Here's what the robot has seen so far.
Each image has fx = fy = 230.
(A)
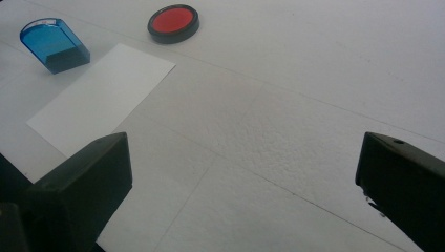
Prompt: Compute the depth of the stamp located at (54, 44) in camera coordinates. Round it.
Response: 26 centimetres.

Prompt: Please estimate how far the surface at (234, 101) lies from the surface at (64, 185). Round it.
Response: 18 centimetres.

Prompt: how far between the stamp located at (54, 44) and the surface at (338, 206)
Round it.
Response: 33 centimetres.

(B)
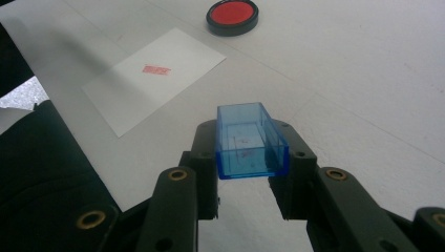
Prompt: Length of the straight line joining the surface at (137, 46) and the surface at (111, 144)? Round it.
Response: 15 centimetres.

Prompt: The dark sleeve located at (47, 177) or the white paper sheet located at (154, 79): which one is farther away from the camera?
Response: The white paper sheet.

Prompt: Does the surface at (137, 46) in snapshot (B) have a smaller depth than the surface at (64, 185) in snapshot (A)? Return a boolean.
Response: False

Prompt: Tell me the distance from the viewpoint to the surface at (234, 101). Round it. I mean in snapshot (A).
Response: 23 centimetres.

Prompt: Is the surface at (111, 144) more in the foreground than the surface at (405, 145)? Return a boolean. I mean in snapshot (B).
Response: False

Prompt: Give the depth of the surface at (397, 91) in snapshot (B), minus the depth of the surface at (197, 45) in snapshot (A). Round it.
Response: -7 centimetres.

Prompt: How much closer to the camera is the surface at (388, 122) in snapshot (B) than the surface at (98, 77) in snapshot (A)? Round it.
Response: 8 centimetres.

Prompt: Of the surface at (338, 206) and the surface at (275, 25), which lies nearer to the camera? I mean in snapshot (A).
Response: The surface at (338, 206).

